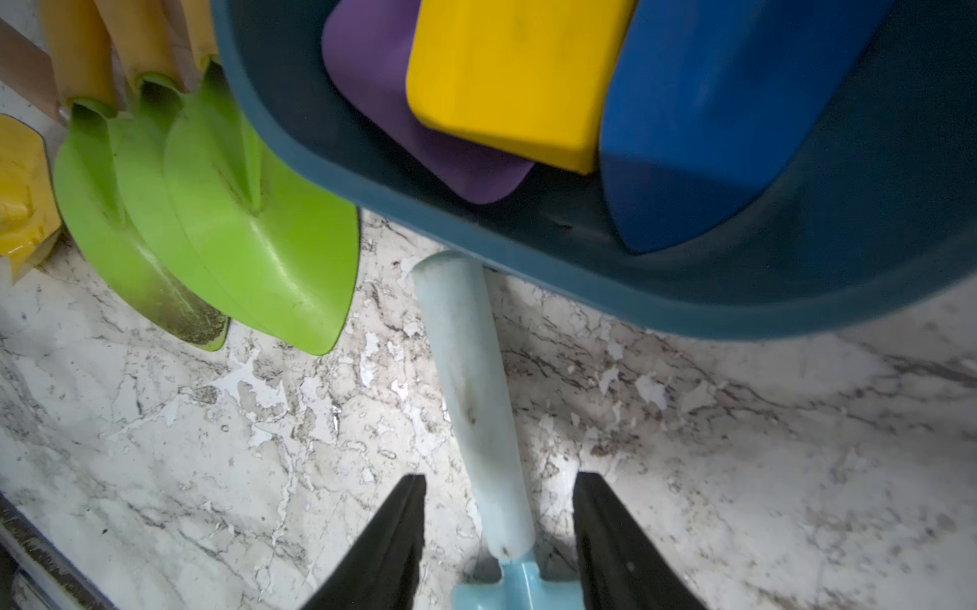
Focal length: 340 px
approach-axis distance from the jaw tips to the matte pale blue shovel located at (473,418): 2.4 cm
